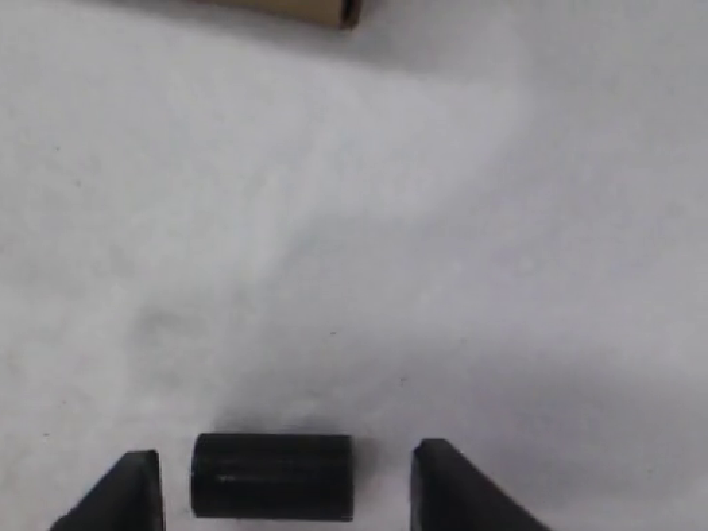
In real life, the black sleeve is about 0.033 metres long.
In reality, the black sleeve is 0.017 metres wide.
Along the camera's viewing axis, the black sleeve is 0.137 metres out.
